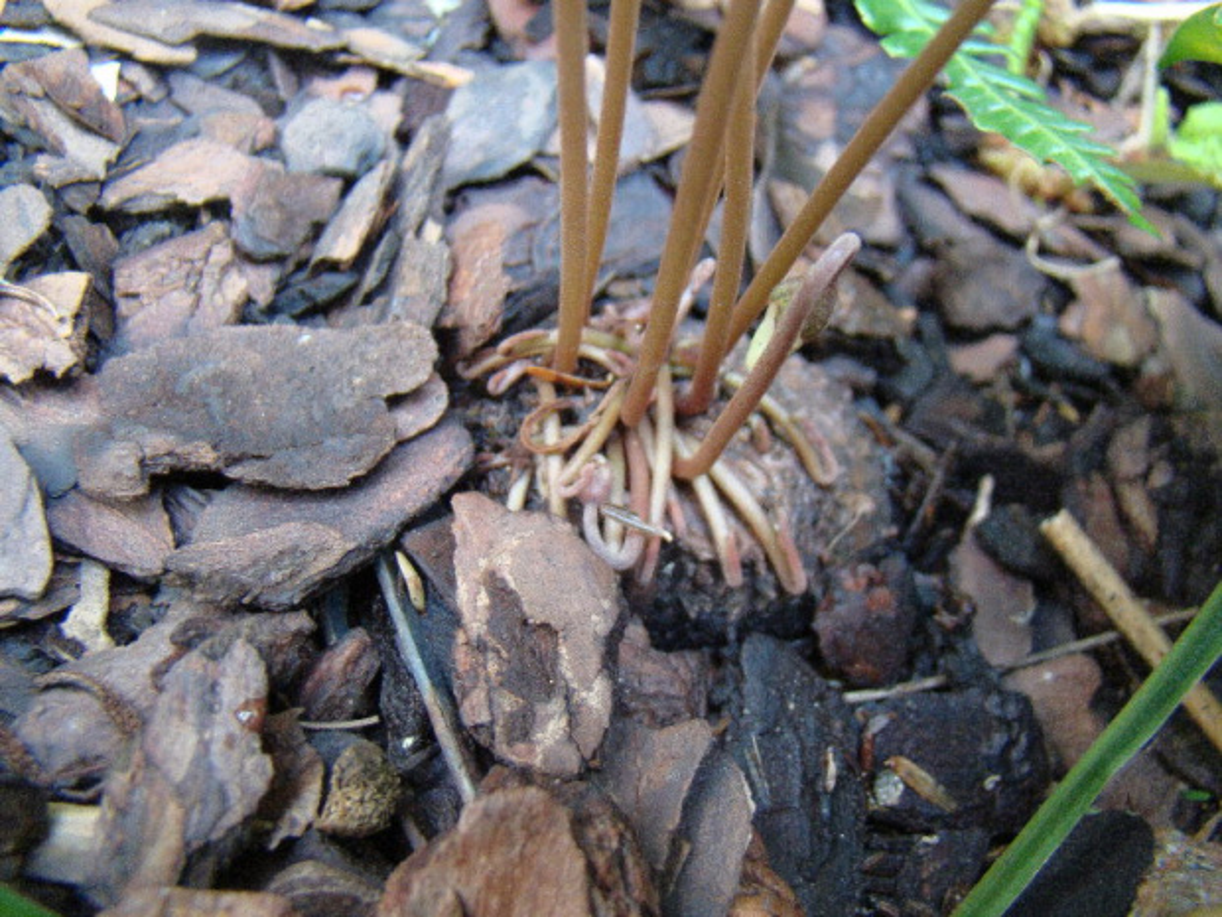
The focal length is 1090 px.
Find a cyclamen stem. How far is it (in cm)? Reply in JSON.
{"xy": [773, 353], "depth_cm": 14.8}
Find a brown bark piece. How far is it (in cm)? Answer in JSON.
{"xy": [257, 405], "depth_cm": 16.4}
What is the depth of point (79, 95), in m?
0.191
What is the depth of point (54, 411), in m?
0.162
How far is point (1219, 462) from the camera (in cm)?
21.2
